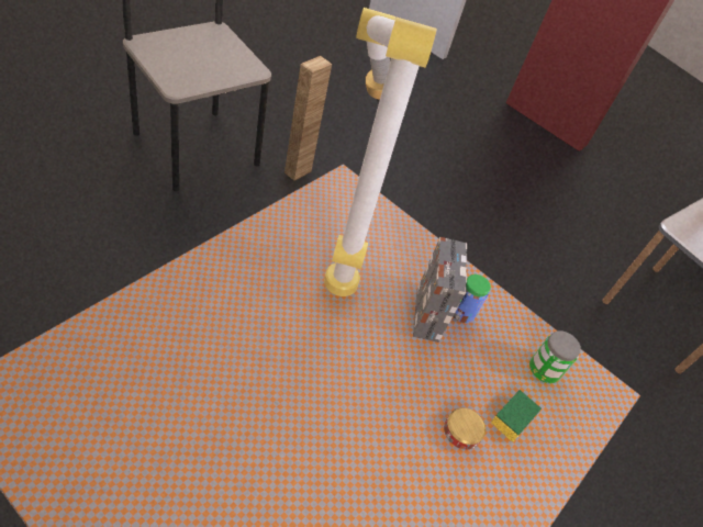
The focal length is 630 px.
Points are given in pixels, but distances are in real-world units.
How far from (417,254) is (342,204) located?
255 millimetres

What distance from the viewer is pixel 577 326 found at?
2.531 meters

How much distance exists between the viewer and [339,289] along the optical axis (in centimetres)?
152.9

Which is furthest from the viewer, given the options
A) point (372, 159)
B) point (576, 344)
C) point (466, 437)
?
point (576, 344)

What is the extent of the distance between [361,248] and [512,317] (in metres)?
0.451

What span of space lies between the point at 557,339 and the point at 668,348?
137.5cm

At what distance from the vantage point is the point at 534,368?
1498 millimetres

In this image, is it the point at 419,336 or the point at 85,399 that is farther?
the point at 419,336

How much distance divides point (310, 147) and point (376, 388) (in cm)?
150.2

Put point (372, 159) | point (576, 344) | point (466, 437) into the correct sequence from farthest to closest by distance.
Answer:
point (576, 344)
point (466, 437)
point (372, 159)

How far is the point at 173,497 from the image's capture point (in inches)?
46.20

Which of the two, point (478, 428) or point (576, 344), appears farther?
point (576, 344)

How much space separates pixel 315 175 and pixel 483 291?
147.8 cm

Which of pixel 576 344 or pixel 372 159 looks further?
pixel 576 344

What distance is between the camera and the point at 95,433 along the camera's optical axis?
4.011 feet

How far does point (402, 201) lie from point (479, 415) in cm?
155.9

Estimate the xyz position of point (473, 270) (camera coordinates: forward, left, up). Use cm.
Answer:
(169.7, -32.8, -1.9)

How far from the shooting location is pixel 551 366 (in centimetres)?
145.0

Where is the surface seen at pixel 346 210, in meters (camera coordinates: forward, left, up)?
(1.752, 0.014, 0.147)

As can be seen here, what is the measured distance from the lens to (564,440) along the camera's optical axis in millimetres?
1412

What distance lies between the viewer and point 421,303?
1508 millimetres

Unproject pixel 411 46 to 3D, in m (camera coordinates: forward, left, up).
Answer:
(1.044, -0.099, 0.358)

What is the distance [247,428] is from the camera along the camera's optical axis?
50.71 inches
